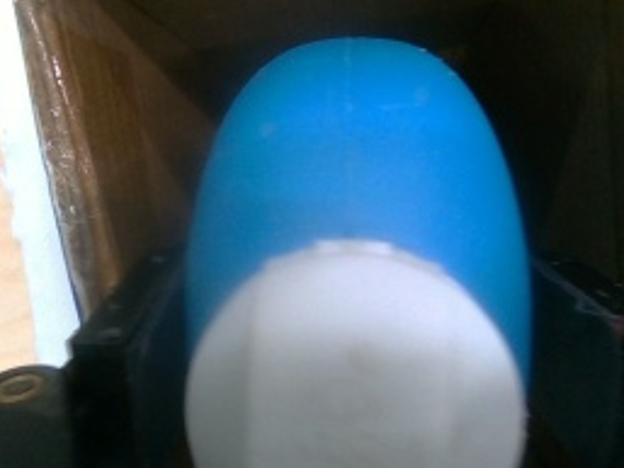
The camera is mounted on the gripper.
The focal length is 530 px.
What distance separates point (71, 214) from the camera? About 8.5 cm
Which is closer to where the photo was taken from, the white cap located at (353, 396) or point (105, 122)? The white cap located at (353, 396)
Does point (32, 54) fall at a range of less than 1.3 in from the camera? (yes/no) No
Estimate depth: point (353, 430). About 5.9 cm
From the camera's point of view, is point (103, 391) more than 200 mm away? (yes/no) No
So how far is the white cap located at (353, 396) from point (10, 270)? About 27.7 cm
